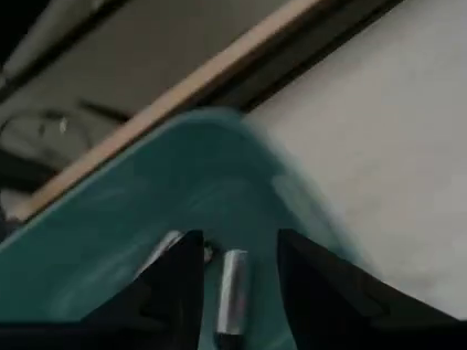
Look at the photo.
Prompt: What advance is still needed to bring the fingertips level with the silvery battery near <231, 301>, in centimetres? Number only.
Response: 3.2

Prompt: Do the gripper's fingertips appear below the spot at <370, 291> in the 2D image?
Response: no

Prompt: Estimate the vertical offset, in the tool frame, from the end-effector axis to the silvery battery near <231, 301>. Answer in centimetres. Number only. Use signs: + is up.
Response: -4.6

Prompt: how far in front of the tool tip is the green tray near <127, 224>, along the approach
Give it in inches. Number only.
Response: 2.4

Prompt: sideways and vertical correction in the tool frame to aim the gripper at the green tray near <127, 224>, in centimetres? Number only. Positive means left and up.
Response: (4.9, -2.3)

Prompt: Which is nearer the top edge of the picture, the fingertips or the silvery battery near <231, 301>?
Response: the fingertips

